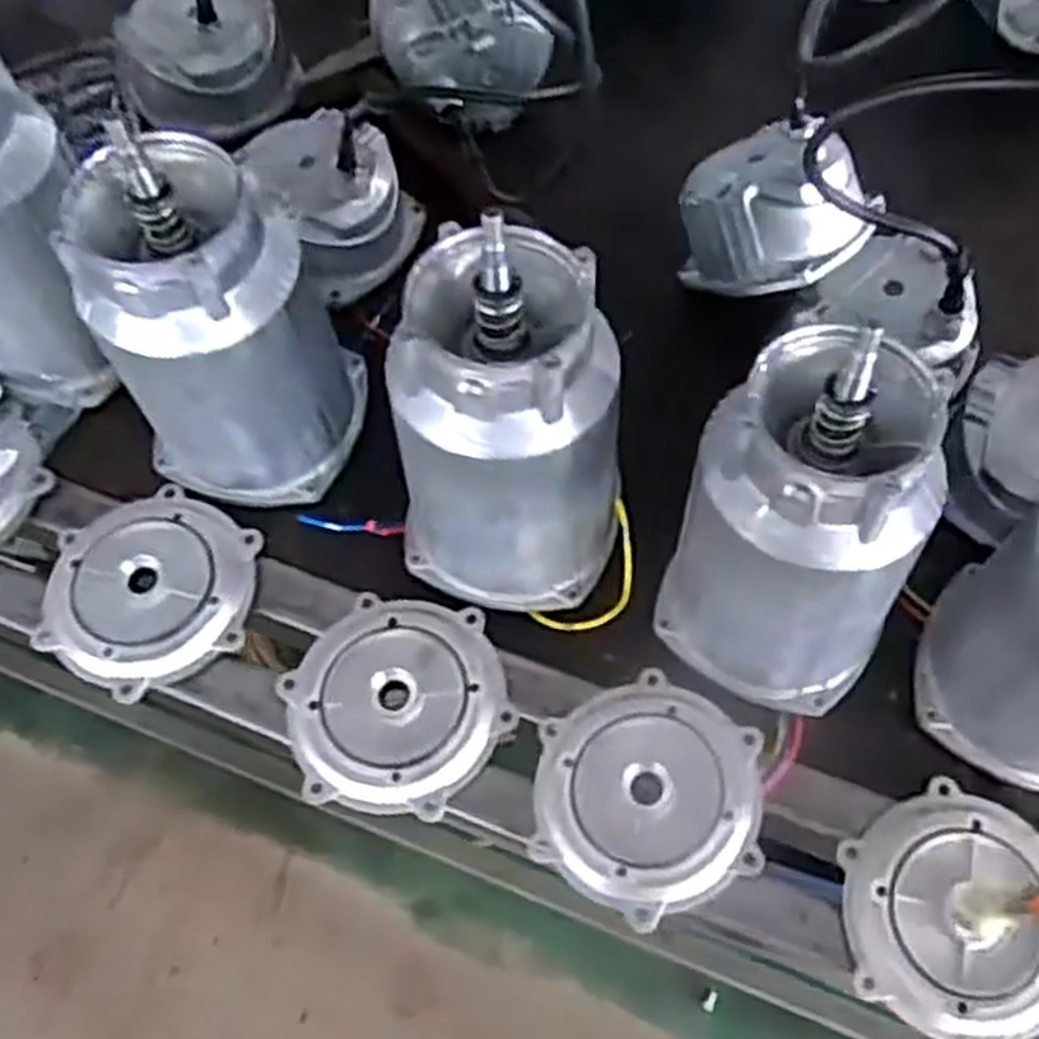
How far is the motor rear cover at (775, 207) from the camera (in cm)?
70.8
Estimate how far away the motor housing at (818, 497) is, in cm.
53.6
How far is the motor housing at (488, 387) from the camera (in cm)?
56.3
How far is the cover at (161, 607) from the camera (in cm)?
63.5
